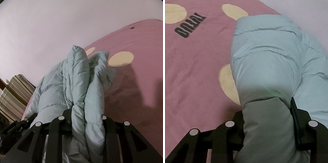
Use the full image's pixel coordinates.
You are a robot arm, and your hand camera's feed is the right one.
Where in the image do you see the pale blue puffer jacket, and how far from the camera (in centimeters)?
(272, 62), 11.0 centimeters

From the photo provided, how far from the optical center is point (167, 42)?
20.0 centimetres

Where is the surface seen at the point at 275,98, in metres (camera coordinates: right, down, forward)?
(0.021, 0.012, 0.085)

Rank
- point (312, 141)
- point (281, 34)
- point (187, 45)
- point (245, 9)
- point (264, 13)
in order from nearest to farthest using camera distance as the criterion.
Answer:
point (312, 141), point (281, 34), point (187, 45), point (245, 9), point (264, 13)

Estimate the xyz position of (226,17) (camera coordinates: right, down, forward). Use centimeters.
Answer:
(-6.8, -19.2, 33.7)

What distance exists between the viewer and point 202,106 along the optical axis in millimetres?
179

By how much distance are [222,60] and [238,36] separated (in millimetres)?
115

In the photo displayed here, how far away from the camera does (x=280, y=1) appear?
0.556 metres

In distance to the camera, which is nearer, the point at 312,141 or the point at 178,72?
the point at 312,141

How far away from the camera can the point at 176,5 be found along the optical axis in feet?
0.854

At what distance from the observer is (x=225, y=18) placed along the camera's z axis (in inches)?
13.12

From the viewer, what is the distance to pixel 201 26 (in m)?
0.267

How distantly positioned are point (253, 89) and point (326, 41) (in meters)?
0.798

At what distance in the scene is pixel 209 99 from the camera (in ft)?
0.628

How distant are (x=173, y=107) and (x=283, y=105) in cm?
15.4

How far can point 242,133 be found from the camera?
0.075m

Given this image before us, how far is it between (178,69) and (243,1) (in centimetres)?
43.4

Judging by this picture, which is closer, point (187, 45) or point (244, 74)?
point (244, 74)
